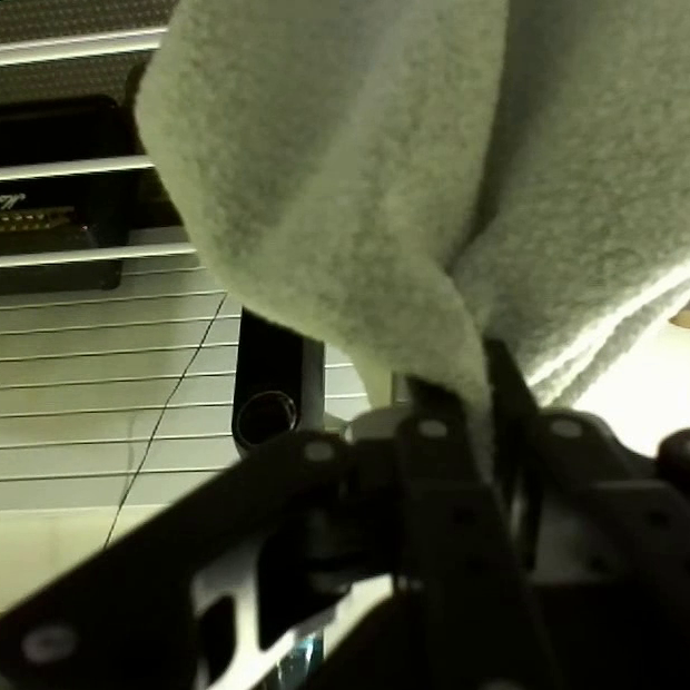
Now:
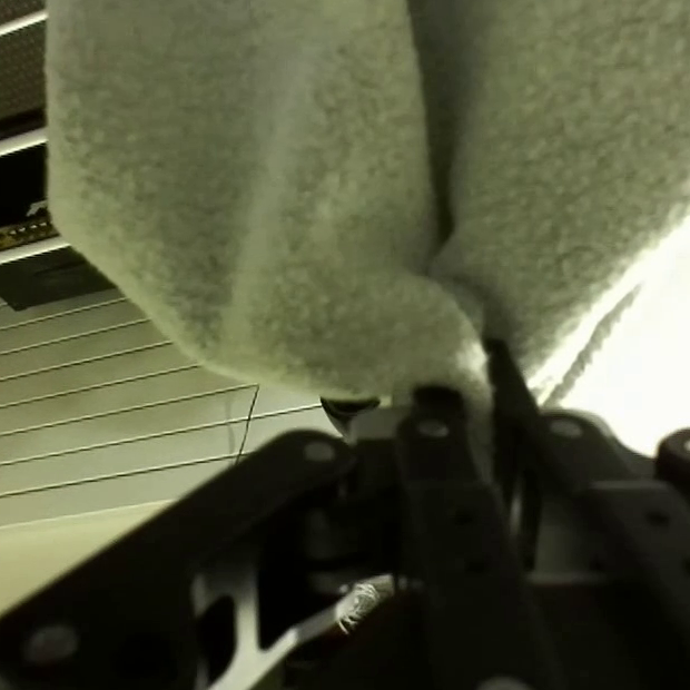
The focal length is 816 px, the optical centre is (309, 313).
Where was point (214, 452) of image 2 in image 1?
[110, 467]
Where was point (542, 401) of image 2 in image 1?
moved
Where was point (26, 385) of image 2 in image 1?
out of view
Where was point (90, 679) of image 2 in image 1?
on the gripper
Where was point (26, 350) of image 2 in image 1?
out of view
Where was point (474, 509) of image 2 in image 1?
on the gripper
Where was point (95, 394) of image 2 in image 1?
out of view
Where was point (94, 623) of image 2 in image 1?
on the gripper
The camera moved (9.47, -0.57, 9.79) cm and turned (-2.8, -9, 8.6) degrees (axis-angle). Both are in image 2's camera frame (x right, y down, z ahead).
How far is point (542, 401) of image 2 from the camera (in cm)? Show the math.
In image 1: it moved, so can't triangulate
Depth ≈ 15.7 cm
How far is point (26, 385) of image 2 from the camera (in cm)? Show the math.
In image 1: out of view, so can't triangulate
Depth ≈ 182.8 cm
